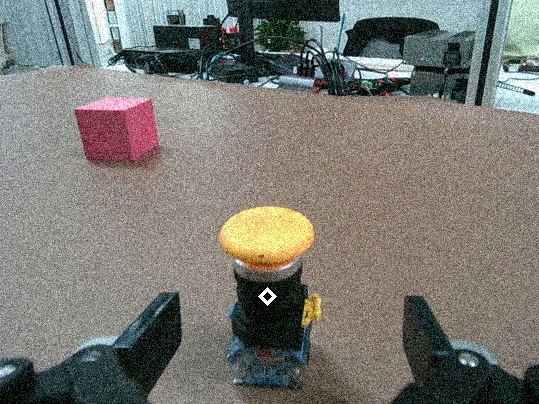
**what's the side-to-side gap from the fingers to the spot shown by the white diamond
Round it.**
left by 1 cm

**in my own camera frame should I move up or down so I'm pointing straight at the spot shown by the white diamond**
up

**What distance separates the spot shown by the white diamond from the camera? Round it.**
15 cm

